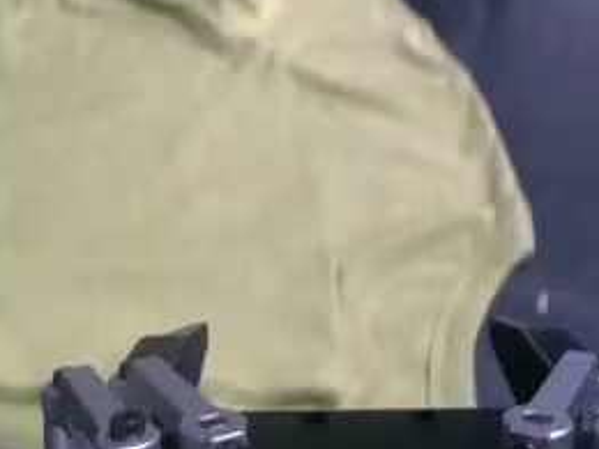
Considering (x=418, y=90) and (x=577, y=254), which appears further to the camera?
(x=418, y=90)

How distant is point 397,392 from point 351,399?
0.019m

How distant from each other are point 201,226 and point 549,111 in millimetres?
219

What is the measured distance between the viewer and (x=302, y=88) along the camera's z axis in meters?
0.454

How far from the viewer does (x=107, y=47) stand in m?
0.478

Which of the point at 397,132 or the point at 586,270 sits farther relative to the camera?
the point at 397,132

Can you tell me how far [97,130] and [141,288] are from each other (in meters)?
0.119

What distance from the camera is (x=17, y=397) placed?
0.310 m

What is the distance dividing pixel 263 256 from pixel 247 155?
0.073 m

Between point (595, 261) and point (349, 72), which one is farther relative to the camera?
point (349, 72)

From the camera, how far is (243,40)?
0.475 m

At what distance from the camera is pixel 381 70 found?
1.533 feet

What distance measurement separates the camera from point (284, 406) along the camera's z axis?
0.307 m

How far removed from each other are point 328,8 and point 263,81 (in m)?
0.091

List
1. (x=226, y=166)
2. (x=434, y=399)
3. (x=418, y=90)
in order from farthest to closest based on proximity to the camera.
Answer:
(x=418, y=90) → (x=226, y=166) → (x=434, y=399)

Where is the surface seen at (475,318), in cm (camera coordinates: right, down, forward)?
(7.8, 4.1, 34.0)

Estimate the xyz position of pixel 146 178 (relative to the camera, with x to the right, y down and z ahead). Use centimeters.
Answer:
(-7.9, -2.5, 39.8)

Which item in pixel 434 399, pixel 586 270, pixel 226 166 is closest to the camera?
pixel 434 399

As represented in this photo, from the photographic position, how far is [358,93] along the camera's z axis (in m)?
0.450

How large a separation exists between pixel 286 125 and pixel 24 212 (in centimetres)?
14.7

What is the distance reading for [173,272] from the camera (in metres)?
0.354

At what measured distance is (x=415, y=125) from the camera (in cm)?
43.2

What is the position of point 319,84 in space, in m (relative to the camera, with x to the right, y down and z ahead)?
(0.012, -0.086, 0.457)
